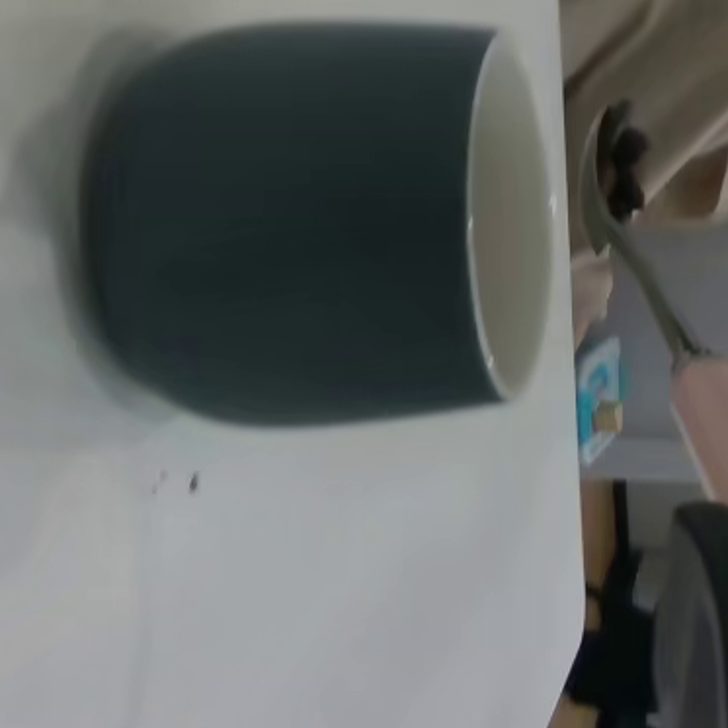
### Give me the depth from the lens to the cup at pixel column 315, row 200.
approximately 9.3 in

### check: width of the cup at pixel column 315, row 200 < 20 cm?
yes

